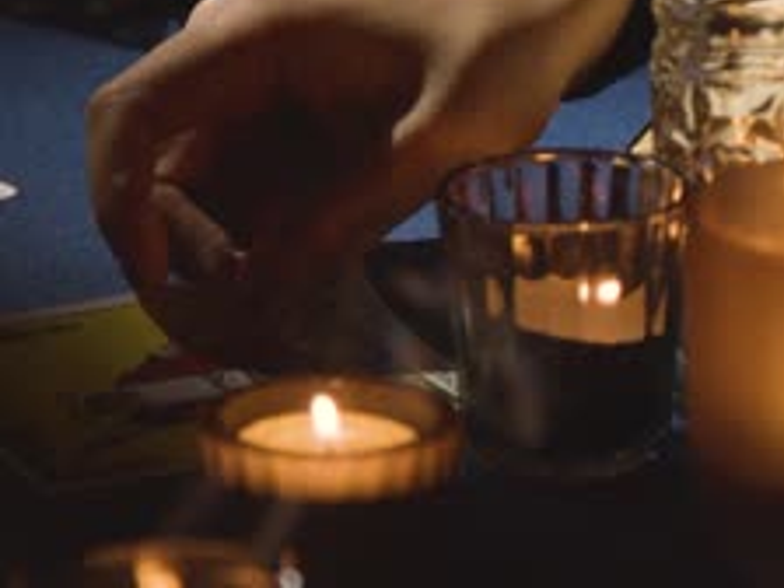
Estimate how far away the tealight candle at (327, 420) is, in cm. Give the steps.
Opposite edges: (237, 431), (417, 431)
Physical span ≈ 4.3 cm
Span in the image = 417 − 237 = 180 px
Focal length ≈ 3690 px
Distance from the camera = focal length × physical span / span in the image = 3690 × 4.3 / 180 = 88.2 cm
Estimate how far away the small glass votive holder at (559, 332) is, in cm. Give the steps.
Opposite edges: (559, 148), (559, 472)
Physical span ≈ 8.4 cm
Span in the image = 472 − 148 = 324 px
Distance from the camera = focal length × physical span / span in the image = 3690 × 8.4 / 324 = 95.7 cm
